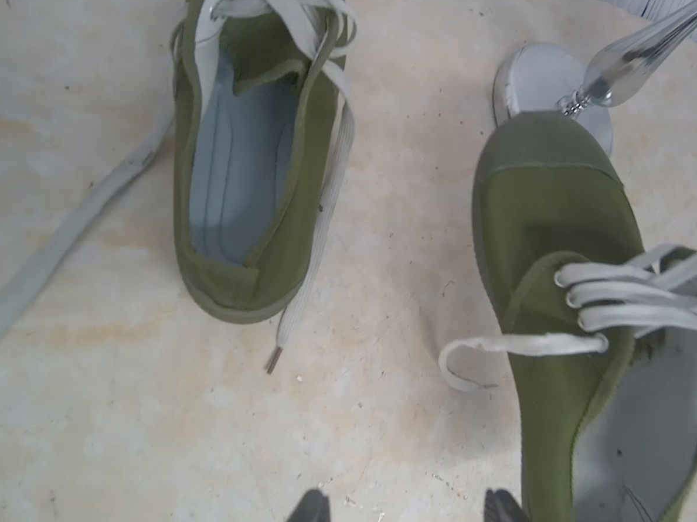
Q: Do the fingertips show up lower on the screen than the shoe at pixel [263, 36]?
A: Yes.
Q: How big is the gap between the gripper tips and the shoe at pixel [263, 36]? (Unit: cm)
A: Around 22.3 cm.
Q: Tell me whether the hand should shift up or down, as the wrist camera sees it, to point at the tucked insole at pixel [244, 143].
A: Up.
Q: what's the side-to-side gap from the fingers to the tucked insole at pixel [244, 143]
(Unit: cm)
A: Left: 8.4 cm.
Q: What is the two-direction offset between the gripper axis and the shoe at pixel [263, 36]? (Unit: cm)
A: Left: 7.1 cm; up: 10.1 cm.
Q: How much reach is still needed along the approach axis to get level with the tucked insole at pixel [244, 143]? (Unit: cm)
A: Around 16.6 cm.
